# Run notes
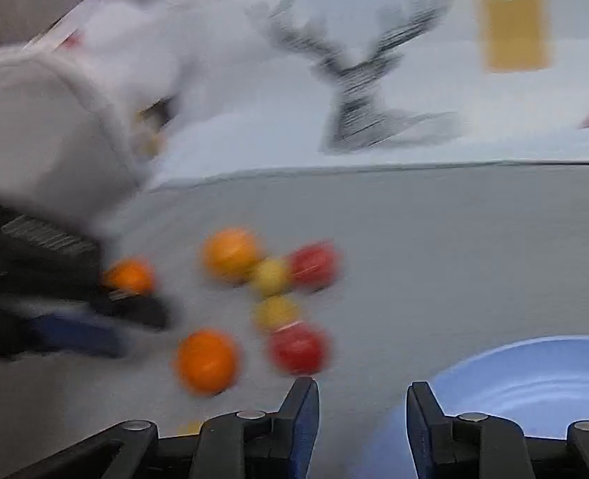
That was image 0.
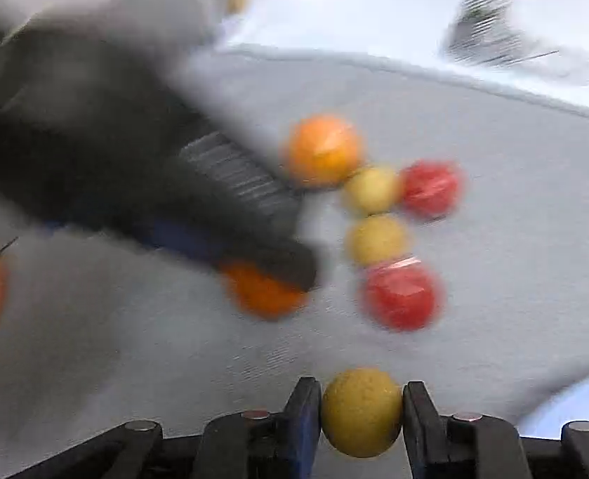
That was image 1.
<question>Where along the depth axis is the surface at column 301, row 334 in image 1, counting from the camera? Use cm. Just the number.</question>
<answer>24.0</answer>
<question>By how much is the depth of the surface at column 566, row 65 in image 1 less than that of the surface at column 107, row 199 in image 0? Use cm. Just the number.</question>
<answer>11.7</answer>
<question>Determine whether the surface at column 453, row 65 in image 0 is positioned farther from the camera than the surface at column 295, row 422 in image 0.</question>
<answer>Yes</answer>
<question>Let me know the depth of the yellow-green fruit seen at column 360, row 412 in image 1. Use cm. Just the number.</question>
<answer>12.5</answer>
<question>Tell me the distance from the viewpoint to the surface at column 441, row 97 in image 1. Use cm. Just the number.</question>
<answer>34.2</answer>
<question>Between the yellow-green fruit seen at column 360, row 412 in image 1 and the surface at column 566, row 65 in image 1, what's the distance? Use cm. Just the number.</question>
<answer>34.7</answer>
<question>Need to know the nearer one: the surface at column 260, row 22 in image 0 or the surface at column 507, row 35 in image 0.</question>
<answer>surface at column 507, row 35 in image 0</answer>
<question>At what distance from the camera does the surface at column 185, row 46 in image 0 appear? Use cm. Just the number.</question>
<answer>53.0</answer>
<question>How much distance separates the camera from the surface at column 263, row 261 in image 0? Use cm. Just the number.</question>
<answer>34.8</answer>
